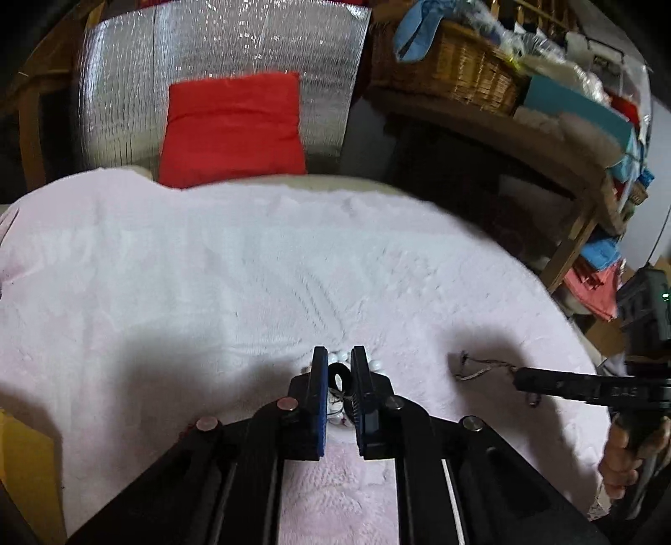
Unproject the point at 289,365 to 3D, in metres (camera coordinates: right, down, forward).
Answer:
(-0.034, 0.058, 0.184)

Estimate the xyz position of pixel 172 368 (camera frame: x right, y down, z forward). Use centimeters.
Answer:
(-12.3, 6.2, 16.1)

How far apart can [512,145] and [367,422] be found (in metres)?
0.523

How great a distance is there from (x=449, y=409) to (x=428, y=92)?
0.631 m

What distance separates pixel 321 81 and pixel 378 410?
92.1 centimetres

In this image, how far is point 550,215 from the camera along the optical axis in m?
0.501

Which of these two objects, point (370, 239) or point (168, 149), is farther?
point (168, 149)

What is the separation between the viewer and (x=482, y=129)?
15.43 inches

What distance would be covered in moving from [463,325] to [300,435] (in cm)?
23.4

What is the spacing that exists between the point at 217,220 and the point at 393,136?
0.840 metres

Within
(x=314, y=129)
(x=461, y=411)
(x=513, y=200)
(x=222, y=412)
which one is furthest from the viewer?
(x=314, y=129)

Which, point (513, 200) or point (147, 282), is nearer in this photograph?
point (147, 282)

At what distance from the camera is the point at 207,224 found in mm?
321

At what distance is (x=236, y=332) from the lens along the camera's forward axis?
0.653 ft

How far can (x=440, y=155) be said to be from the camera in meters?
0.807

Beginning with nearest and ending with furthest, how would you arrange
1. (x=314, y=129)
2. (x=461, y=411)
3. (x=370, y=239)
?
(x=461, y=411), (x=370, y=239), (x=314, y=129)

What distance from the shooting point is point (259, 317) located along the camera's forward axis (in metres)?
0.216

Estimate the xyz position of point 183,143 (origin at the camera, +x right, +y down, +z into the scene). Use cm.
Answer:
(-39.0, -37.0, 50.0)

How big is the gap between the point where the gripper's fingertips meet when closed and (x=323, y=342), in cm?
7.8

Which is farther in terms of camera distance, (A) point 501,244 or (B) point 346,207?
(A) point 501,244

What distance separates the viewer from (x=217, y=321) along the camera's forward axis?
20.4 cm

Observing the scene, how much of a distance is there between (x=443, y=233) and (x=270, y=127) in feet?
1.717

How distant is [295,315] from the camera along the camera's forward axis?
22.4 centimetres

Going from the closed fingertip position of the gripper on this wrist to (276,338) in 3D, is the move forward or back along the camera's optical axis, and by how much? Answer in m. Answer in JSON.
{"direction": "forward", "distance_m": 0.072}

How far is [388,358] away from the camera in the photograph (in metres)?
0.206

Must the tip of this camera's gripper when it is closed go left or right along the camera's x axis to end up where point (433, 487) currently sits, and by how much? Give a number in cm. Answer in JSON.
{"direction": "right", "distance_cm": 2.3}

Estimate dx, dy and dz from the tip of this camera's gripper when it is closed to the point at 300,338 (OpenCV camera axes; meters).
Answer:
(-0.027, 0.007, 0.075)
